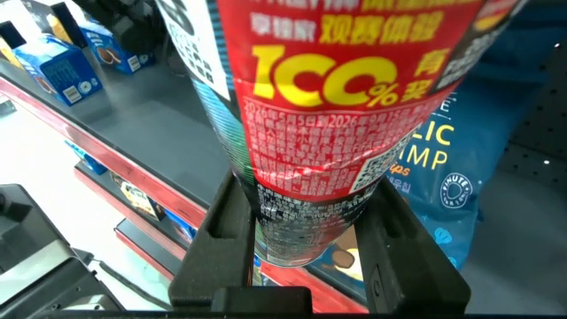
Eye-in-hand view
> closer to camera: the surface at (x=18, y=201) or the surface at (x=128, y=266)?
the surface at (x=18, y=201)
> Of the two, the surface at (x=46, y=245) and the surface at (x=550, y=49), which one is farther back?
the surface at (x=46, y=245)
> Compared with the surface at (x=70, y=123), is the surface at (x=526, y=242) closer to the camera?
yes
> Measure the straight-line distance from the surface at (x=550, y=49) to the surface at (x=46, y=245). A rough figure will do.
74 centimetres
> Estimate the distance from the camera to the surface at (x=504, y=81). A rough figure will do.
28 centimetres
